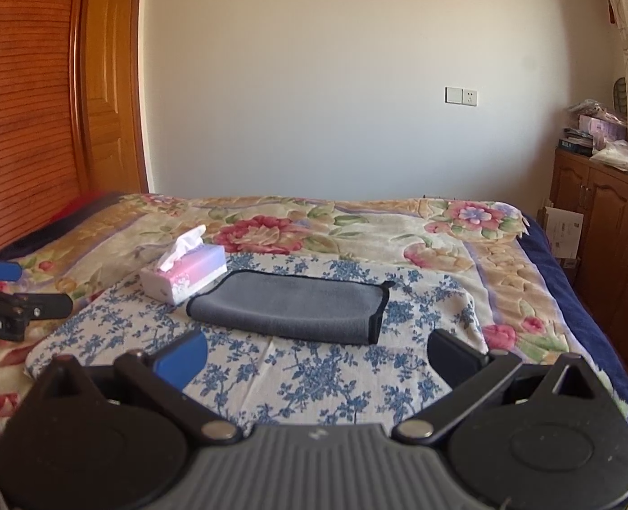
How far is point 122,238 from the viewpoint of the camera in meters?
0.825

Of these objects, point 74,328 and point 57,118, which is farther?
point 57,118

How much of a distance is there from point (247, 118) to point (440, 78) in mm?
1049

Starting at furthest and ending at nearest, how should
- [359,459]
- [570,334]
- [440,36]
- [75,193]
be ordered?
1. [440,36]
2. [75,193]
3. [570,334]
4. [359,459]

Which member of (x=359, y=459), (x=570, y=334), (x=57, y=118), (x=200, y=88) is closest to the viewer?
(x=359, y=459)

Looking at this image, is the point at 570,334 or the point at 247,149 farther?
the point at 247,149

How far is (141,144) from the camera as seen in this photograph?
72.49 inches

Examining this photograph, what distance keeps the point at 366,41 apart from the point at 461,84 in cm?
52.6

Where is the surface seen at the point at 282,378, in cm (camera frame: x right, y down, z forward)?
(-3.7, 14.7, 37.7)

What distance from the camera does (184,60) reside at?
5.353ft

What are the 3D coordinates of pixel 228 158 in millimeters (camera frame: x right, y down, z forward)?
(-495, -560, 1841)

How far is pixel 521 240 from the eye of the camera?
0.779 metres

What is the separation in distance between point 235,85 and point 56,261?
54.75 inches

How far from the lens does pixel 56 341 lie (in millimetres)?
406

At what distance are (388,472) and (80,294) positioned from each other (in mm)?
753

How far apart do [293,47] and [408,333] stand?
1.610 m

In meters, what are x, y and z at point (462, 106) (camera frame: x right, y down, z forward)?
(0.746, -0.750, 1.442)

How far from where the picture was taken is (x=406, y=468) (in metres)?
0.045

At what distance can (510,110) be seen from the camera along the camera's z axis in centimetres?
137.9

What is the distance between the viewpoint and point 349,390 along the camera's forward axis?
35.8 centimetres

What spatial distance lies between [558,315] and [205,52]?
2.001m

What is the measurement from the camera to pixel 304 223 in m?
0.939

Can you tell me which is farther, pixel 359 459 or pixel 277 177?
pixel 277 177
